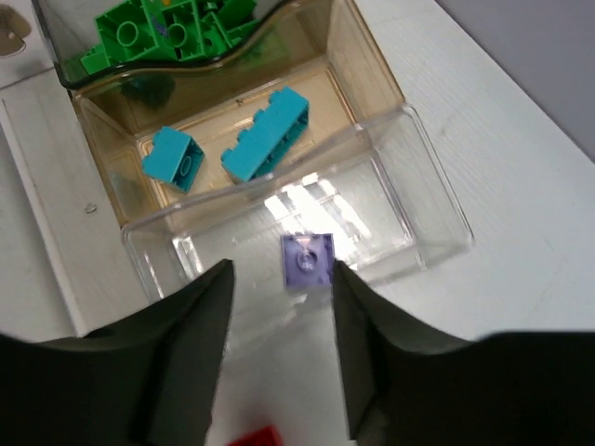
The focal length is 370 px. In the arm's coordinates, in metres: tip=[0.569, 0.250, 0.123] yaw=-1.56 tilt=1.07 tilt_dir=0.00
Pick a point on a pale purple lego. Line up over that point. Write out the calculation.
Pale purple lego: pixel (309, 253)
Spot straight below the gripper: (285, 278)
Gap right in the picture ≈ 0.015 m
Gap up in the picture ≈ 0.015 m
Picture right, in the arm's axes = (cos(yaw), sin(yaw)) = (cos(-1.56), sin(-1.56)) = (0.011, -1.000)
Picture up, in the arm's axes = (-sin(yaw), cos(yaw)) = (1.000, 0.011)
Move = gap right × picture right + gap up × picture up = 0.015 × (0.011, -1.000) + 0.015 × (1.000, 0.011) = (0.015, -0.015) m
Target = tip + move = (0.569, 0.250) + (0.015, -0.015) = (0.584, 0.235) m
Length of the move = √(0.015² + (-0.015)²) = 0.021 m
Lined up already (within 0.02 m)? 0.021 ≥ 0.02, so no
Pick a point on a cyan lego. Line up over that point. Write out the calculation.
Cyan lego: pixel (177, 157)
Spot straight below the gripper: (285, 278)
Gap right in the picture ≈ -0.065 m
Gap up in the picture ≈ 0.070 m
Picture right, in the arm's axes = (cos(yaw), sin(yaw)) = (cos(-1.56), sin(-1.56)) = (0.011, -1.000)
Picture up, in the arm's axes = (-sin(yaw), cos(yaw)) = (1.000, 0.011)
Move = gap right × picture right + gap up × picture up = -0.065 × (0.011, -1.000) + 0.070 × (1.000, 0.011) = (0.069, 0.066) m
Target = tip + move = (0.569, 0.250) + (0.069, 0.066) = (0.638, 0.316) m
Length of the move = √(0.069² + 0.066²) = 0.095 m
Lined up already (within 0.02 m)? 0.095 ≥ 0.02, so no
